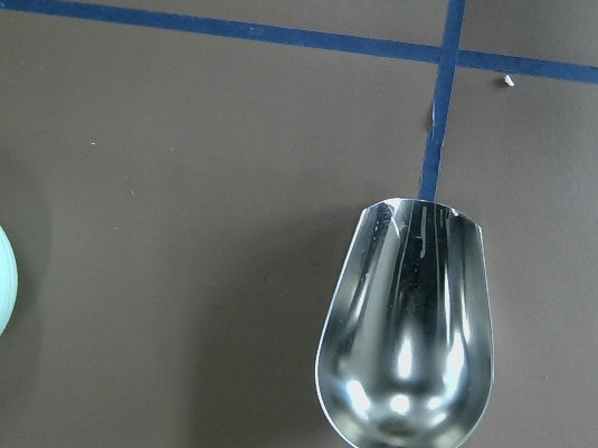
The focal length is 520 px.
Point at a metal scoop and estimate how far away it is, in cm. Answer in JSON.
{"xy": [406, 368], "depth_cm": 29.5}
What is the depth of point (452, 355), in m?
0.29
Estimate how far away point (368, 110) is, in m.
0.32
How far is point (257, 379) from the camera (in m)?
0.33
